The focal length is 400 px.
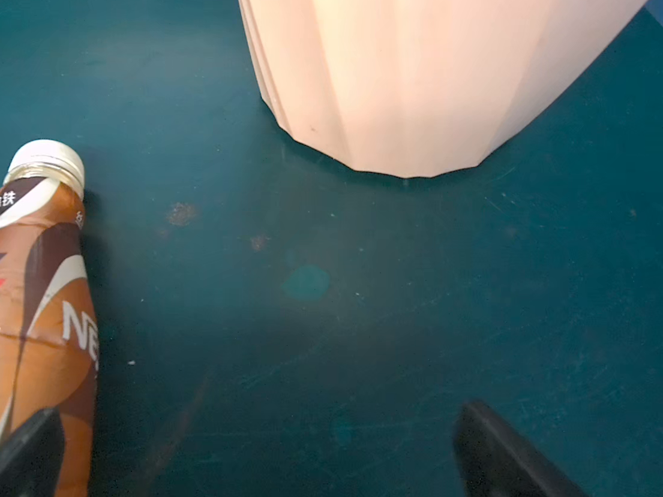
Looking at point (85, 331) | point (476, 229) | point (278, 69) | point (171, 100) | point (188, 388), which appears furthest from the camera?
point (171, 100)

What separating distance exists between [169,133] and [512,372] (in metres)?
0.190

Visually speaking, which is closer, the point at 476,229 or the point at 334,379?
the point at 334,379

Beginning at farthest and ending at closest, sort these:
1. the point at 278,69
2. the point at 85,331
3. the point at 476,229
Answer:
the point at 476,229 > the point at 278,69 > the point at 85,331

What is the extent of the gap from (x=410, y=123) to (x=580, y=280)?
0.311 feet

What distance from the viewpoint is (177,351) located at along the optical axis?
0.519ft

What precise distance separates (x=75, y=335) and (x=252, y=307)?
2.78 inches

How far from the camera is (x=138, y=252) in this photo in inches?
6.88

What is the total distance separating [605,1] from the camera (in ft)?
0.443

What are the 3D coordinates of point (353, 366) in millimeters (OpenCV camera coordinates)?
(7, 41, 166)

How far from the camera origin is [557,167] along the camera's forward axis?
228 mm

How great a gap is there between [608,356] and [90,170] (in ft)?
0.785

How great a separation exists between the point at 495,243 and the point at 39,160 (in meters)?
0.206

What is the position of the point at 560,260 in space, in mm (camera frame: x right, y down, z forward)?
(94, 3, 201)

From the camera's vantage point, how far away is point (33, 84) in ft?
0.717

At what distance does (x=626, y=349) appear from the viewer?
0.608ft

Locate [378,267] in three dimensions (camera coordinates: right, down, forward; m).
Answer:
(0.019, 0.006, 0.188)

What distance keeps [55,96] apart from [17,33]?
0.086m

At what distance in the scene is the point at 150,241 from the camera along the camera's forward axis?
0.178 metres

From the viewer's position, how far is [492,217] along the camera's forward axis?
0.208 meters

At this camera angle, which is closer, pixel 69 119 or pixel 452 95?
pixel 452 95

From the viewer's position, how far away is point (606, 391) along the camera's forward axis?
0.176 m

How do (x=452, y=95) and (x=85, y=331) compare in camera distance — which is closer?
(x=85, y=331)
